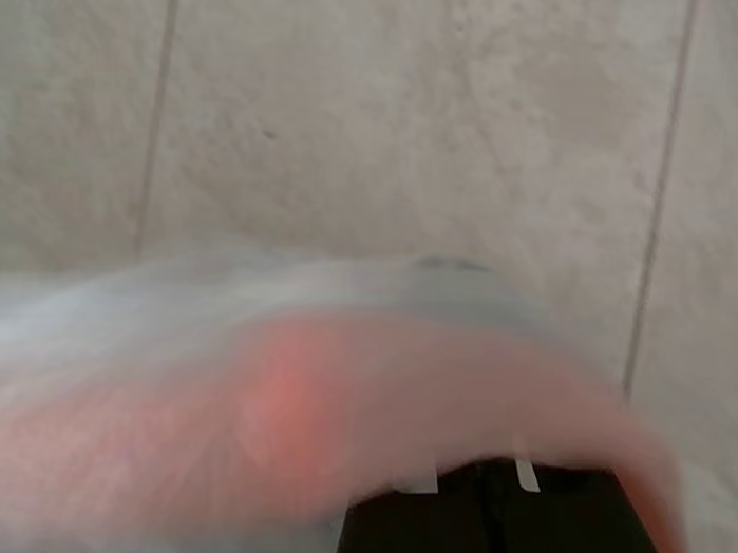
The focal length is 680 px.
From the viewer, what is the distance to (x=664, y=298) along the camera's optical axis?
1.182 feet

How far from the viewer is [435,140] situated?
1.285 feet

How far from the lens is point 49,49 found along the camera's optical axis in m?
0.462

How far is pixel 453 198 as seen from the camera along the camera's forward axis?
1.271 ft

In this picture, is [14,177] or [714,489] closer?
[714,489]

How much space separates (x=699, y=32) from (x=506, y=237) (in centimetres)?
15.4

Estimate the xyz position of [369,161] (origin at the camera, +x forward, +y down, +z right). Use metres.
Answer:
(0.400, -0.067, 0.000)

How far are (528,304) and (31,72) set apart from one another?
14.10 inches

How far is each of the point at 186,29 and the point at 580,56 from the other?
9.61 inches

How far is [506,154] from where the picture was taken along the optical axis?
0.382 m

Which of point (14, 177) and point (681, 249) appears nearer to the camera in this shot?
point (681, 249)

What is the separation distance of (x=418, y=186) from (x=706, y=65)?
0.559ft

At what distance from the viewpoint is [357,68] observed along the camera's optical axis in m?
0.408

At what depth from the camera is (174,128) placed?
1.423 feet

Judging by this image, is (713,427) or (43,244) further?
(43,244)

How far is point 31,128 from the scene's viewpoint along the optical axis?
459 millimetres

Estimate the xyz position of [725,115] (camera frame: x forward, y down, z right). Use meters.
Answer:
(0.360, -0.087, 0.193)

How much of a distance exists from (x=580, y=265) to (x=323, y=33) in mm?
207

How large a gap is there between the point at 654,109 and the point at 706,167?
0.140 feet

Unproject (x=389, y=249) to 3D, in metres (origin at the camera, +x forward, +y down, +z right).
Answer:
(0.394, -0.015, 0.012)

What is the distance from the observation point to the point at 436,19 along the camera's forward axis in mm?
401
